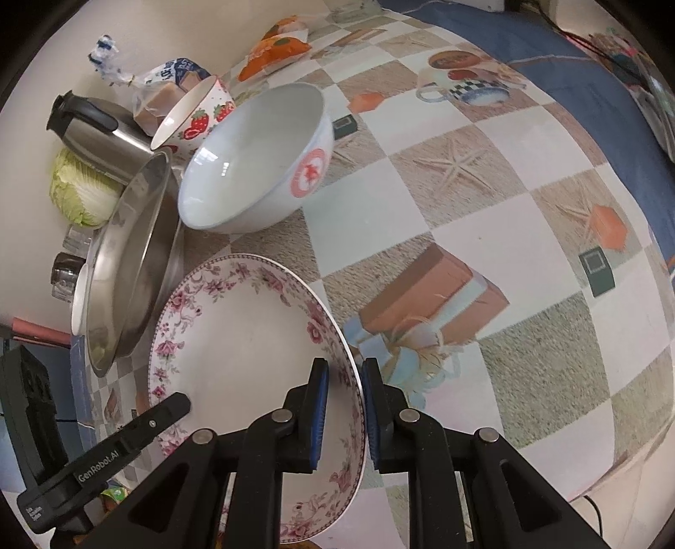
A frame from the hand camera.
Operator: Which one is closer to the lens, the point at x=173, y=223 or the point at x=517, y=357, in this image?
Robot: the point at x=517, y=357
Operator: How far away from the viewer does the point at x=558, y=344 sit?
Robot: 8.9 cm
Operator: How far from the camera would you say the point at x=152, y=265 is?
Robot: 14.3 cm
Operator: Depth to the point at x=460, y=166, please.
Robot: 13.4 cm
Operator: What depth would a depth sensor at the camera report for the point at x=363, y=188?
Robot: 15.6 cm
Operator: Depth reading at the point at x=327, y=247?
Robot: 15.5 cm
Operator: Kindly provide the distance between the point at x=152, y=265 and the point at x=363, y=188.
Robot: 14.8 cm
